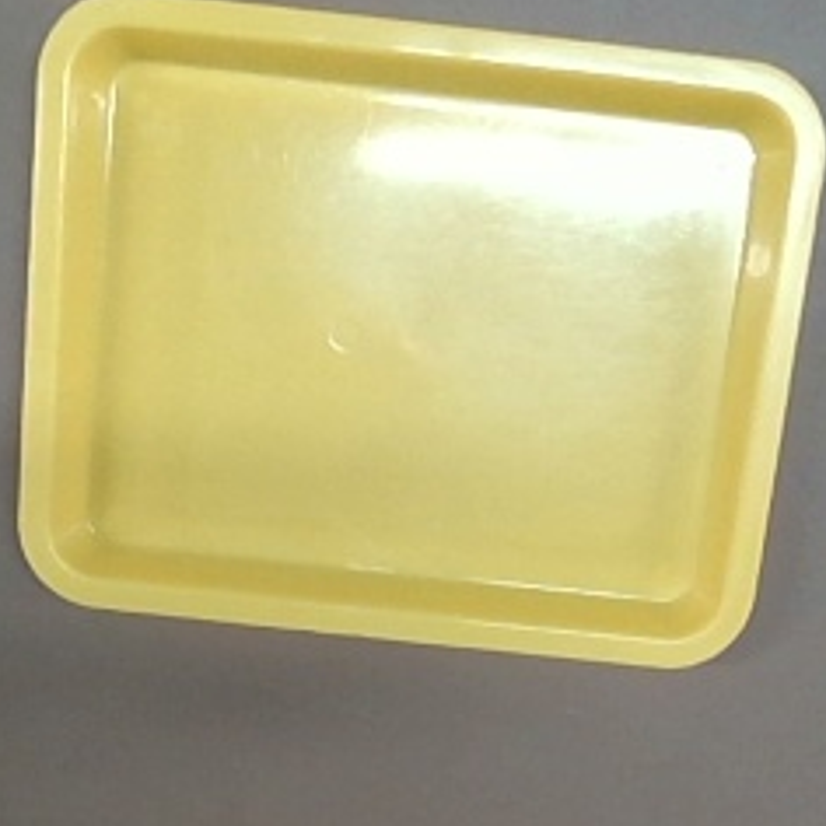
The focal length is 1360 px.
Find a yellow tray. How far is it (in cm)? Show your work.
Position in the image: (414, 313)
Opposite edges: (30, 290), (789, 372)
Span in pixels = √((789 − 30)² + (372 − 290)²) = 763 px
Real span ≈ 33.0 cm
Depth = focal length × real span ÷ span in pixels = 1360 × 33.0 ÷ 763 = 58.8 cm
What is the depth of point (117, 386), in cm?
62.1
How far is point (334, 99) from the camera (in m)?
0.59
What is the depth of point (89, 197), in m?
0.59
